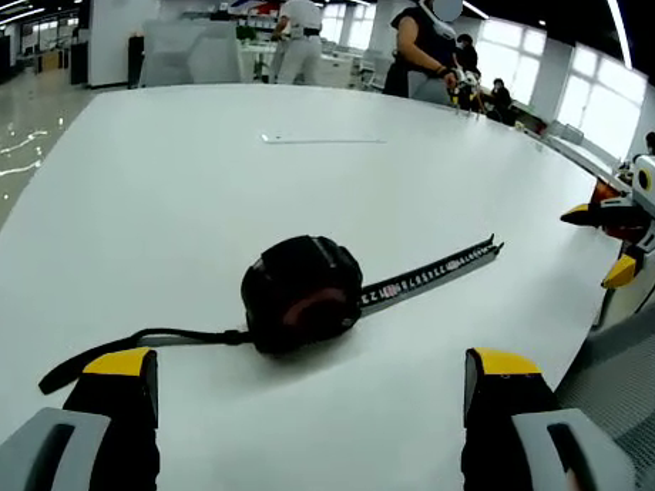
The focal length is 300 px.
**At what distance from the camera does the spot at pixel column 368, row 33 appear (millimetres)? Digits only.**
5239

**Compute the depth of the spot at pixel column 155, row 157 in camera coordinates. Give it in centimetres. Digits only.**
42.8

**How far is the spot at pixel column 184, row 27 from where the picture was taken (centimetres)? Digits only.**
87.6

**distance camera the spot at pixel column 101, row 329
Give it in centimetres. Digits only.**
19.1

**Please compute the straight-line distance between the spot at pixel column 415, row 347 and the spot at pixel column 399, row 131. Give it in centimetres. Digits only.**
69.3

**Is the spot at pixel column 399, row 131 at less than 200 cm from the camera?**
Yes.

